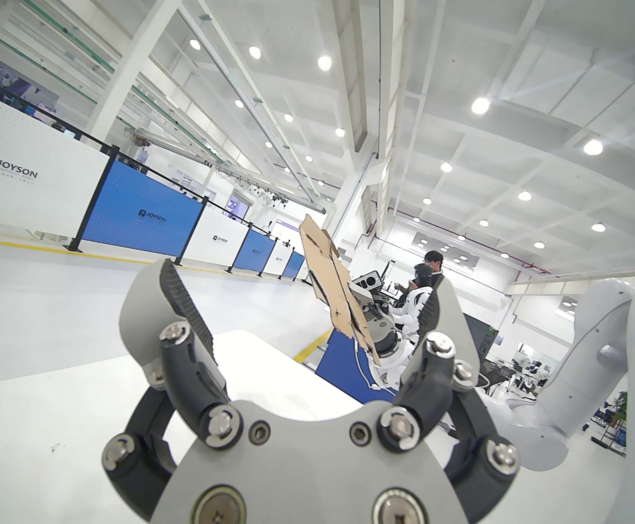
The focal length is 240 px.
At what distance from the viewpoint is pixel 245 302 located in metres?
3.52

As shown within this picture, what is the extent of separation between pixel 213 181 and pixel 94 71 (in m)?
2.86

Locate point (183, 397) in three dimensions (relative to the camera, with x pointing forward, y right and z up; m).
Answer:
(0.068, -0.037, -0.038)

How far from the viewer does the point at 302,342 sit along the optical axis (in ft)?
10.03

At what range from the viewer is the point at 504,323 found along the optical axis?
610.2 cm

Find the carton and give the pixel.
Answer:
(332, 289)

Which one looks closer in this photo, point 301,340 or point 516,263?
point 301,340

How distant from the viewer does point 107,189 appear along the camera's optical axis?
93.73 inches

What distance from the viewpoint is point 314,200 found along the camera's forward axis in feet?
21.60

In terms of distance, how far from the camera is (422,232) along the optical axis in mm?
6841

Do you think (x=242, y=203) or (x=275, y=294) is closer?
(x=275, y=294)

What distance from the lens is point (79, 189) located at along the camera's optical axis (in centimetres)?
213.1

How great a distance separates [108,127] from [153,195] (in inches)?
32.01

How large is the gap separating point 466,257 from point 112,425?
784.8cm

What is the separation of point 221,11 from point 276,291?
15.734 feet

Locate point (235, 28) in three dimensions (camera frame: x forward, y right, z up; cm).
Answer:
(349.6, -116.7, 379.7)

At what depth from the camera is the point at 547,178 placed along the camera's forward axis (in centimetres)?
355.1

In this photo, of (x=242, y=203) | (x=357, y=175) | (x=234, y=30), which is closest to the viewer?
(x=234, y=30)
